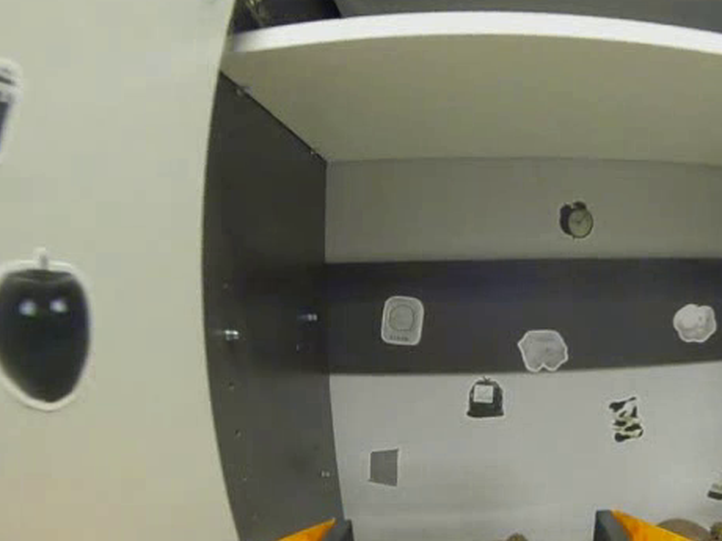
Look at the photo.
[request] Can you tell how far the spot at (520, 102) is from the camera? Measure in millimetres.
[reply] 352 millimetres
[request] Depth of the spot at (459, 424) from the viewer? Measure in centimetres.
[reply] 47.9 centimetres
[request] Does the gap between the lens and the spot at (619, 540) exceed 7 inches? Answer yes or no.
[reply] no
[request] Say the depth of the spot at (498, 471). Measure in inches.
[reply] 18.5 inches
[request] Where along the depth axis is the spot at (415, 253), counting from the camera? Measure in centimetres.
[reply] 49.6 centimetres
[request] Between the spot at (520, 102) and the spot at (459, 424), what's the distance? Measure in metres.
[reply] 0.350 metres
